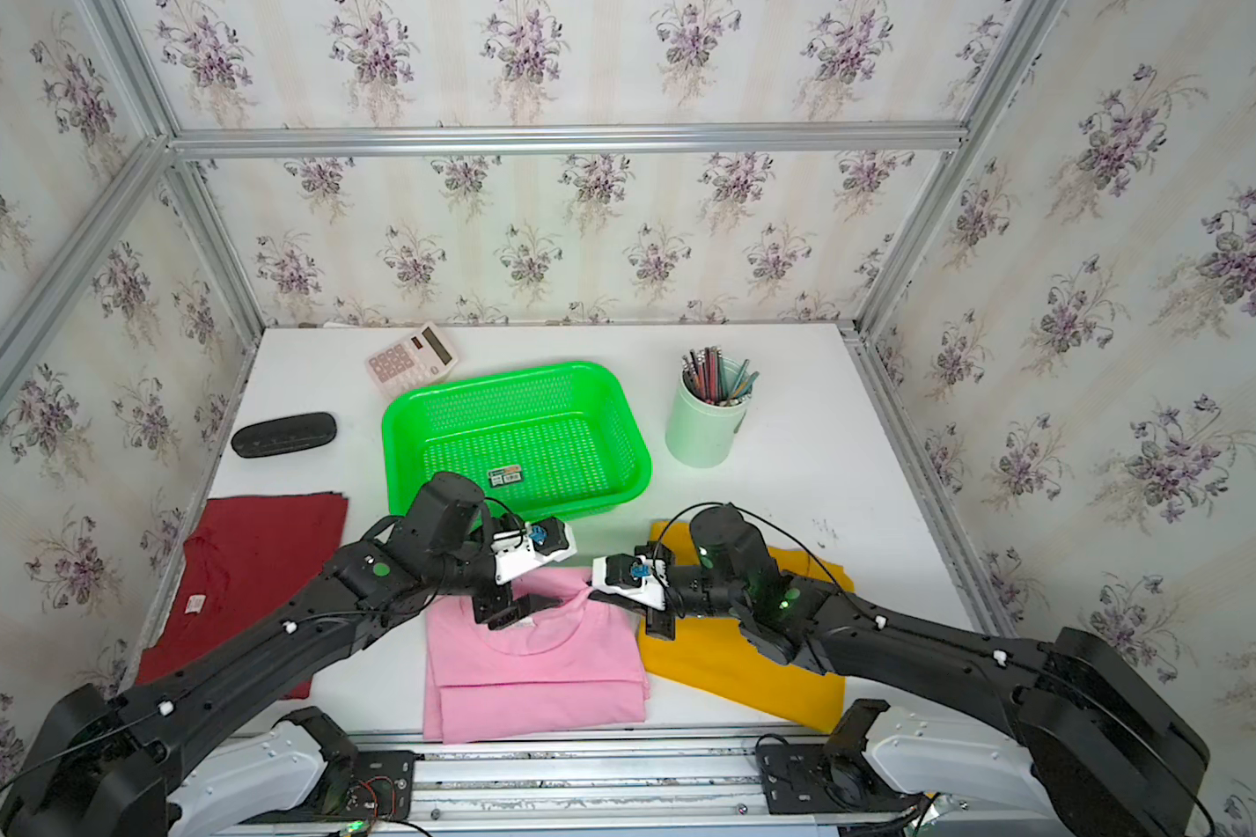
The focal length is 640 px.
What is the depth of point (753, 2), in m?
0.855
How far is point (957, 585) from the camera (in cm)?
92.6
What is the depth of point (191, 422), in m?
1.065
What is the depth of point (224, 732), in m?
0.462
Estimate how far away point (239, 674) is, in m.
0.469
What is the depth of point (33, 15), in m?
0.736
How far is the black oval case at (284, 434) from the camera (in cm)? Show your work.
Endpoints: (231, 444), (336, 423)
Physical size ≈ 16.6 cm
Size in the image = √((336 − 231)² + (444 − 423)²) = 107 px
Distance from the camera = focal length × physical size / size in the image = 640 × 16.6 / 107 = 99.3 cm
